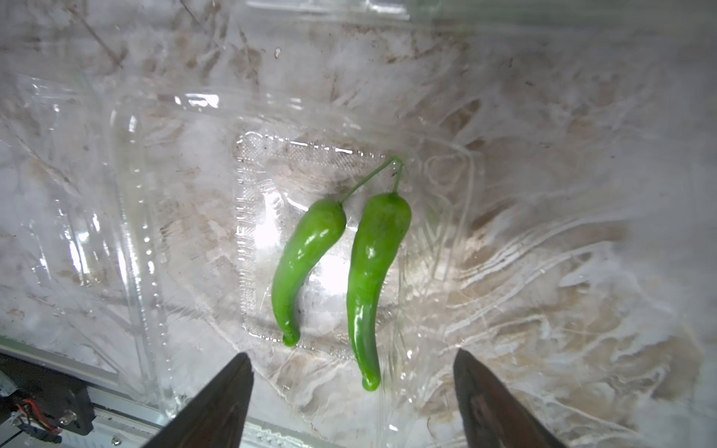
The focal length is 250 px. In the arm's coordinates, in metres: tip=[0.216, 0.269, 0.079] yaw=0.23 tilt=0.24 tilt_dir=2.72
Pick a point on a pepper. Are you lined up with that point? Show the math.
Pepper: pixel (384, 223)
Spot straight below the gripper: (368, 304)
Gap right in the picture ≈ 0.007 m
Gap up in the picture ≈ 0.043 m
Picture right, in the arm's axes = (cos(yaw), sin(yaw)) = (cos(0.23), sin(0.23)) = (0.974, 0.228)
Picture up, in the arm's axes = (-sin(yaw), cos(yaw)) = (-0.228, 0.974)
Move = gap right × picture right + gap up × picture up = 0.007 × (0.974, 0.228) + 0.043 × (-0.228, 0.974) = (-0.003, 0.043) m
New position = tip + move = (0.216, 0.269) + (-0.003, 0.043) = (0.213, 0.312) m
Distance to move = √((-0.003)² + 0.043²) = 0.043 m
Lined up (within 0.02 m)? 0.043 ≥ 0.02, so no
